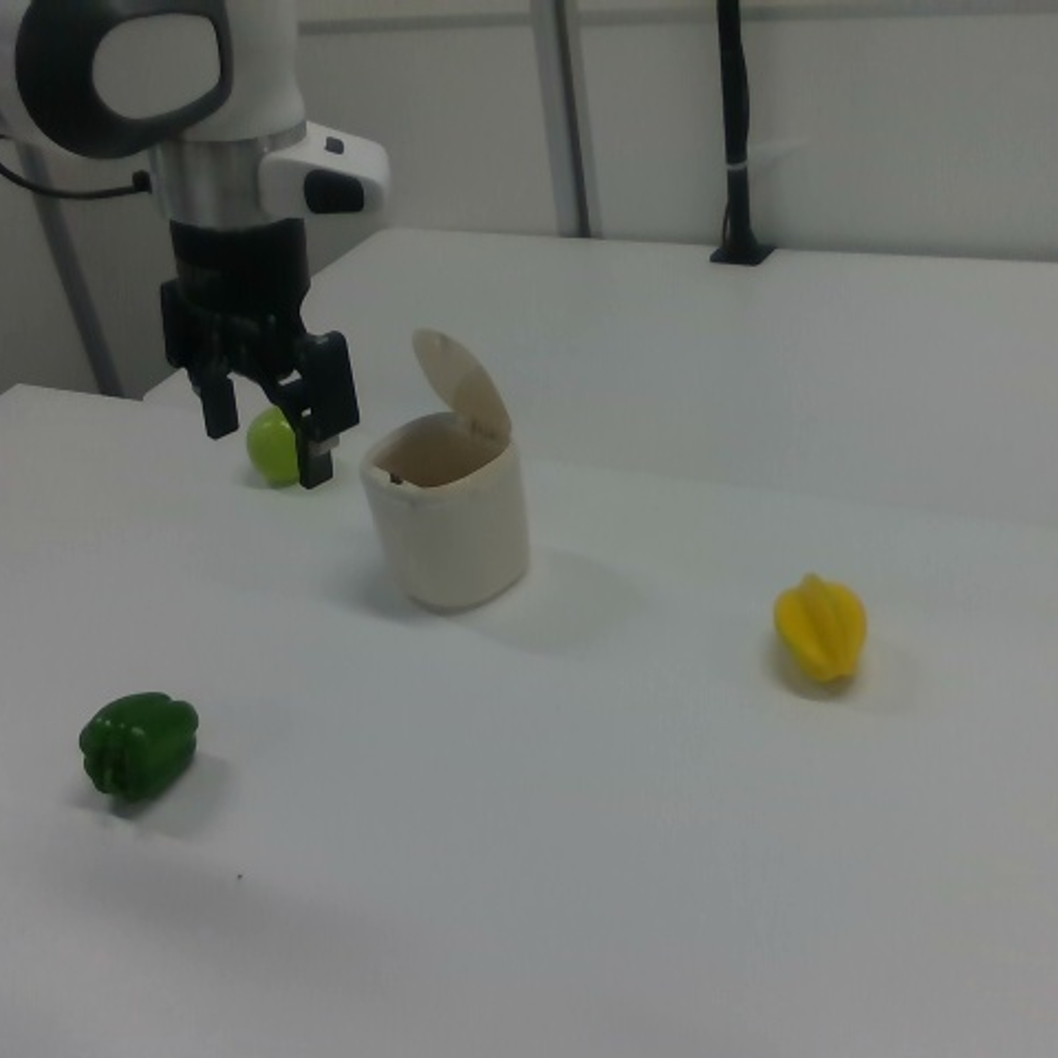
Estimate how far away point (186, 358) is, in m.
0.852
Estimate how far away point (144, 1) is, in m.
0.611
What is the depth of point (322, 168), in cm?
72.1
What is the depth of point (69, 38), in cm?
59.6
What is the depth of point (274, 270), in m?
0.754
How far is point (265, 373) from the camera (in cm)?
78.5
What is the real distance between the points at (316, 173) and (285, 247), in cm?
5.2
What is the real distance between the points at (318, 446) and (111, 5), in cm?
28.1
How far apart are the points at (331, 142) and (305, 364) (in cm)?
12.4
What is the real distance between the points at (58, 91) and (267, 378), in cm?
21.9
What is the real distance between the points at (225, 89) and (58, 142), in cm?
9.0
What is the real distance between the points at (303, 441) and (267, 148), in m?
0.176
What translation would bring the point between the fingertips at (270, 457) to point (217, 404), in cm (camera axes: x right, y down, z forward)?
-3.6, -3.4, 0.8
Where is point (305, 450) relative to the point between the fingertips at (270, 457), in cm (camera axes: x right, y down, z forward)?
3.1, -0.1, -4.8
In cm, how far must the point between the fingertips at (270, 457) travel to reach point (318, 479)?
5.7
